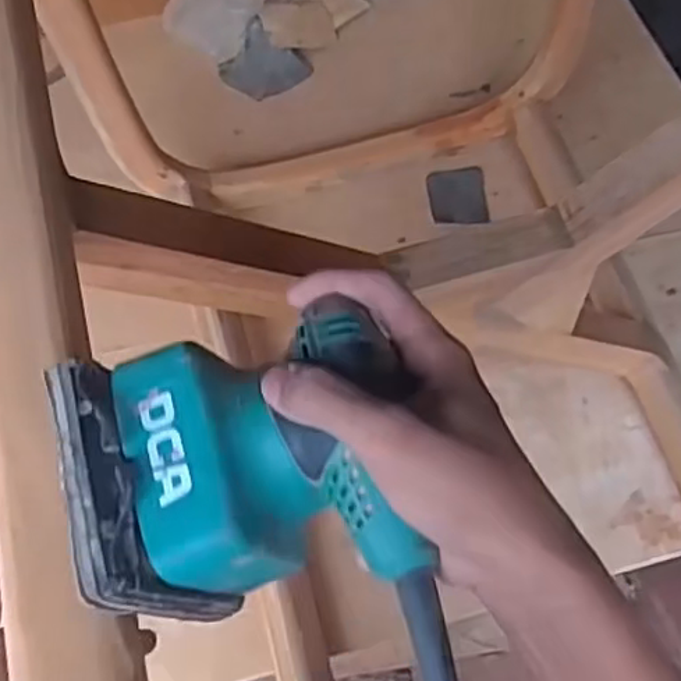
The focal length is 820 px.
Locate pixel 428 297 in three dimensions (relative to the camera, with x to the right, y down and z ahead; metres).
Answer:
(0.066, -0.032, 0.613)

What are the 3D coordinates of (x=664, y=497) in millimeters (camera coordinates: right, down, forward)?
(339, 164, 840)

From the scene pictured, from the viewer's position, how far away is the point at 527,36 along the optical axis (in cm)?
118.3

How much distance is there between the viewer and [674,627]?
1.452 metres

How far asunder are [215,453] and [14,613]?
0.097 m

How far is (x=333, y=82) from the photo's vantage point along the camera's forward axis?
3.874ft

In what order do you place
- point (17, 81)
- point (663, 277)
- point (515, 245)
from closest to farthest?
point (17, 81)
point (515, 245)
point (663, 277)

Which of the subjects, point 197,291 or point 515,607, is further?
point 197,291

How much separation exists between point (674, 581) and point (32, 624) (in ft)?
4.586

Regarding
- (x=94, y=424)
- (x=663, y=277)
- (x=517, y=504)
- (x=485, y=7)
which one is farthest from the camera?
(x=485, y=7)

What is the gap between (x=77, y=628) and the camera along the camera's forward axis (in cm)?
30.6

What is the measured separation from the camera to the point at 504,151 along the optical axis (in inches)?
42.64

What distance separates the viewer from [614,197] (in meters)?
0.597

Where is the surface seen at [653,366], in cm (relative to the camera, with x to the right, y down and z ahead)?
(32.8, 2.8, 84.5)

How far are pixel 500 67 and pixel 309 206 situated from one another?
0.387 metres

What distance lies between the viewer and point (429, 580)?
311 millimetres

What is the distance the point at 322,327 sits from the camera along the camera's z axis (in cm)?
32.9

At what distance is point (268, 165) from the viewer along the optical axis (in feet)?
3.497

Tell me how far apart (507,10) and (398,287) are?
3.267 feet

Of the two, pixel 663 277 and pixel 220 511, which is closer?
pixel 220 511

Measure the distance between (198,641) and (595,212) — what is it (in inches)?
21.22

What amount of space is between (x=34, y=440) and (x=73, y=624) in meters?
0.078

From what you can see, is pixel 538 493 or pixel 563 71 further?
pixel 563 71
